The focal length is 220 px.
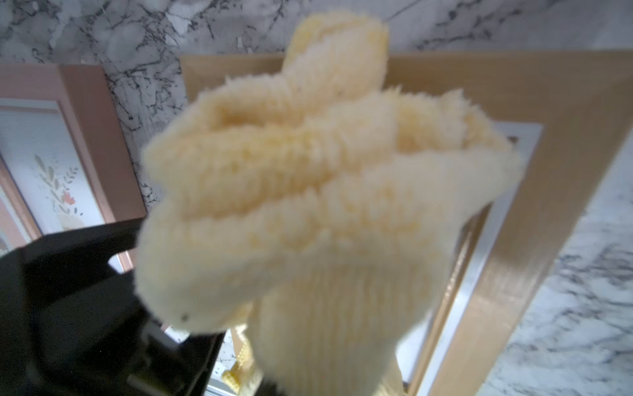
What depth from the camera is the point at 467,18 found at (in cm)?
7.8

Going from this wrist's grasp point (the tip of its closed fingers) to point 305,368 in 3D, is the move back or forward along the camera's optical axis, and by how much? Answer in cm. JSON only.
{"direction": "back", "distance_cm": 3.9}

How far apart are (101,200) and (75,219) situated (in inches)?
2.13

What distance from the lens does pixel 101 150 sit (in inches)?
5.41

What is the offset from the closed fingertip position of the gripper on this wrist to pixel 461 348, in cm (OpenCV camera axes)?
(8.0, 2.6, 2.2)

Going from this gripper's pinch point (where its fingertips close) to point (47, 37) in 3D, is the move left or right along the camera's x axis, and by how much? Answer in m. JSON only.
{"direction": "left", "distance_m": 0.160}

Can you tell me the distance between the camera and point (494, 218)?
82 mm

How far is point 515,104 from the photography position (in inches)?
2.65

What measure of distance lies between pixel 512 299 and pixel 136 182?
0.733 ft

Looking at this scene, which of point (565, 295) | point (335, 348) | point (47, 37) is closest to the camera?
point (335, 348)

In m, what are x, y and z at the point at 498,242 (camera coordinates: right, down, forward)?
(0.074, 0.018, 0.086)

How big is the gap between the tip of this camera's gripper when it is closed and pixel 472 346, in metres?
0.089

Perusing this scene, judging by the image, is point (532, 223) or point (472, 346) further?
point (472, 346)

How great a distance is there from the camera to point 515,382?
0.133 metres

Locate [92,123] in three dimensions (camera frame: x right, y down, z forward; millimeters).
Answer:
(-128, -39, 130)

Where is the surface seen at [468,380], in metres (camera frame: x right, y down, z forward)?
(0.090, 0.099, 0.125)

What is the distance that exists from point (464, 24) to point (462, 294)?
0.334ft

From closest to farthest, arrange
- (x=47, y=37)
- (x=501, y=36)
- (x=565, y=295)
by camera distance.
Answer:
(x=501, y=36) < (x=565, y=295) < (x=47, y=37)

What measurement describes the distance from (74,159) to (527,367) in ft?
0.981

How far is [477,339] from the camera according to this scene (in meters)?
0.111

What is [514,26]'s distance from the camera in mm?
76

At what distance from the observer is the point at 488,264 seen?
90mm

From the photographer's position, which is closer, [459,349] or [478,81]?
[478,81]

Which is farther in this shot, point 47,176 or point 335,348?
point 47,176

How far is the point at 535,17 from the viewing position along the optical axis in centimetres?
7.4

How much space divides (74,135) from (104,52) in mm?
49

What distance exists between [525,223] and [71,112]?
0.223m
